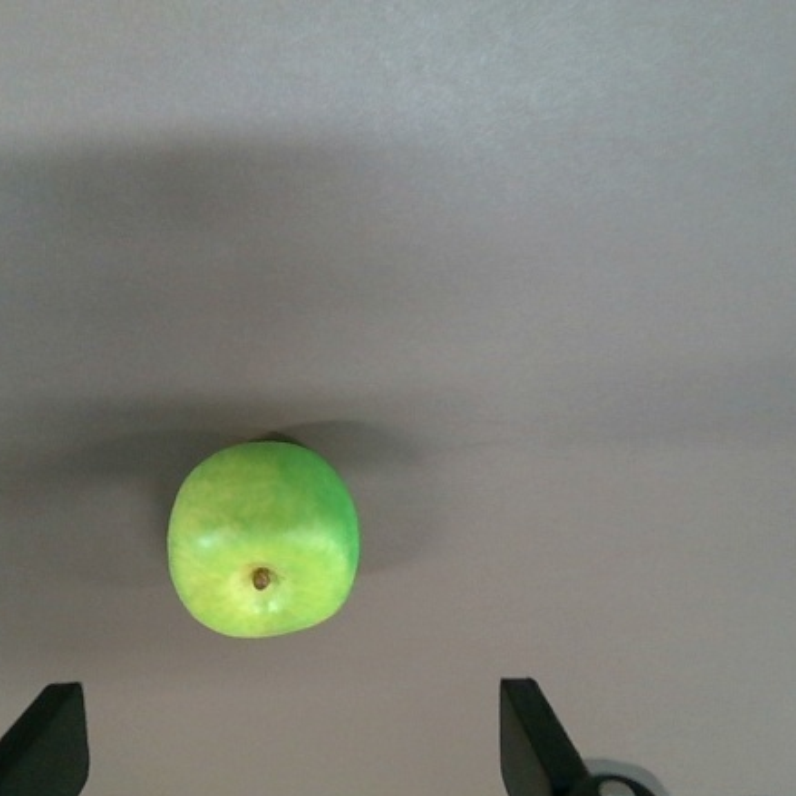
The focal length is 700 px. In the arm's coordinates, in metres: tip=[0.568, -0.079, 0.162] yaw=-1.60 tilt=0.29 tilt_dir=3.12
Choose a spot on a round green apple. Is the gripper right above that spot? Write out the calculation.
Round green apple: at (265, 526)
Where the gripper would land: (308, 450)
Gap right in the image ~ -0.016 m
Gap up in the image ~ -0.016 m
Image right, in the arm's axes = (cos(yaw), sin(yaw)) = (cos(-1.60), sin(-1.60)) = (-0.029, -1.000)
Image up, in the arm's axes = (-sin(yaw), cos(yaw)) = (1.000, -0.029)
Move = gap right * image right + gap up * image up = -0.016 * (-0.029, -1.000) + (-0.016) * (1.000, -0.029) = (-0.016, 0.016) m
New position = tip + move = (0.568, -0.079) + (-0.016, 0.016) = (0.552, -0.063) m
Distance to move = sqrt((-0.016)**2 + 0.016**2) = 0.023 m
Lined up (within 0.02 m)? 0.023 >= 0.02, so no
